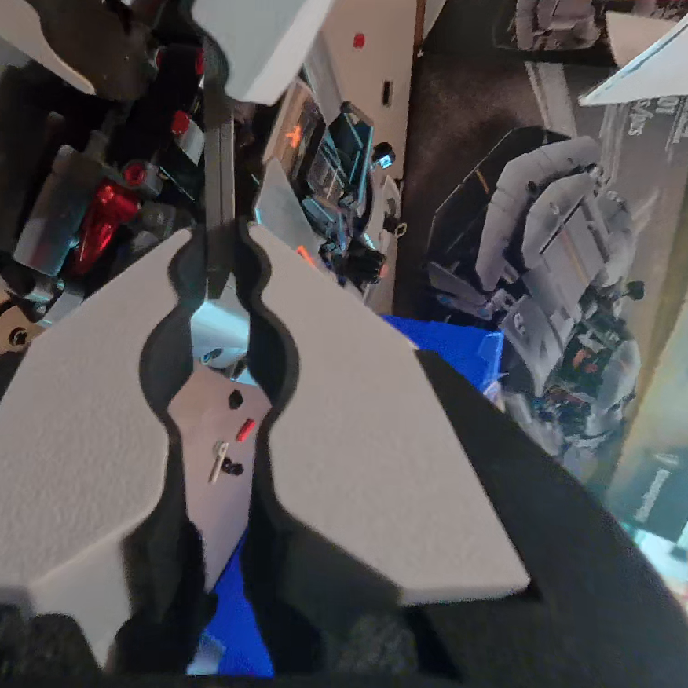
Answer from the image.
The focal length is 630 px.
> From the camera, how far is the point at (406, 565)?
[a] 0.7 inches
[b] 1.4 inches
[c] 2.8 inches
[c]
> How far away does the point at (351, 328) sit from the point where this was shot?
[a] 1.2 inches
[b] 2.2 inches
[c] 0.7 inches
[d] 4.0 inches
[d]
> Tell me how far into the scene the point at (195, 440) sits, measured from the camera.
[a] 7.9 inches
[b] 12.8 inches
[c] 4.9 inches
[b]
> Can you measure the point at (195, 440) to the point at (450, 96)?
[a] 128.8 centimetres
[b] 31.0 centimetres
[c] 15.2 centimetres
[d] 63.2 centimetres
[b]
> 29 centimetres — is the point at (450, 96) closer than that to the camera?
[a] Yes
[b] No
[b]
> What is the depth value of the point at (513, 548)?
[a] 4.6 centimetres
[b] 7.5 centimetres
[b]
